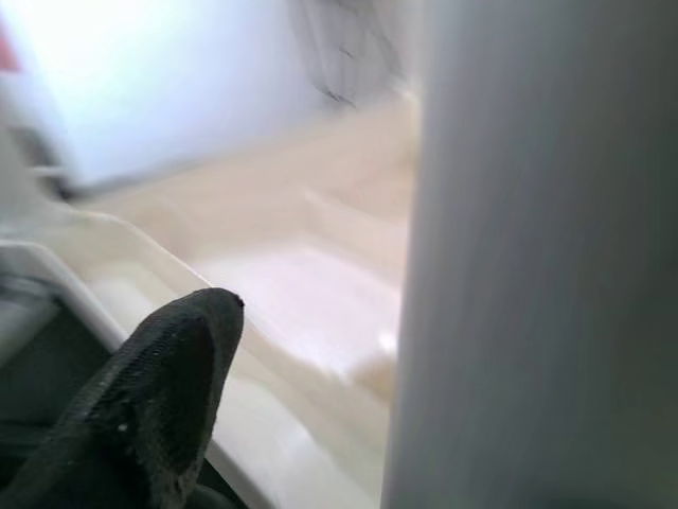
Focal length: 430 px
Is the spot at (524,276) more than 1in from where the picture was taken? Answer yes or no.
yes
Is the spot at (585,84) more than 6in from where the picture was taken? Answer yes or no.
no
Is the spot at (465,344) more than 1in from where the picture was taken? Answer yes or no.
yes
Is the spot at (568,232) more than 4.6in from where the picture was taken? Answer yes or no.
no
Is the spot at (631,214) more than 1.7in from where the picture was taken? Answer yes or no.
yes
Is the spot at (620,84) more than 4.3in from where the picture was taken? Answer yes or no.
no
